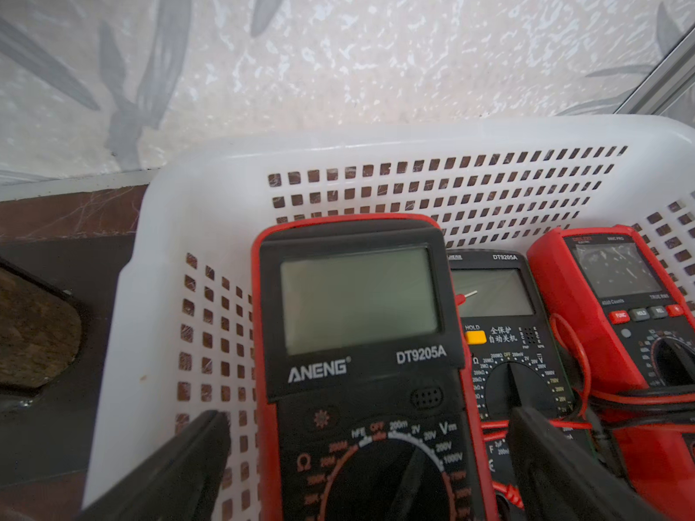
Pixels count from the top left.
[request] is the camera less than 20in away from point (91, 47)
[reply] Yes
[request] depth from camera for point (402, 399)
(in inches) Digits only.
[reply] 4.3
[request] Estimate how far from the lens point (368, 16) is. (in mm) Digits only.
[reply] 231
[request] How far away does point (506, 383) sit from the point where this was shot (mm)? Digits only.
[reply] 170
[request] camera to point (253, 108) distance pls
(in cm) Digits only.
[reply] 26.9
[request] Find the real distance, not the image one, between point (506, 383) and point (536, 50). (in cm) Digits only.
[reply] 31.2
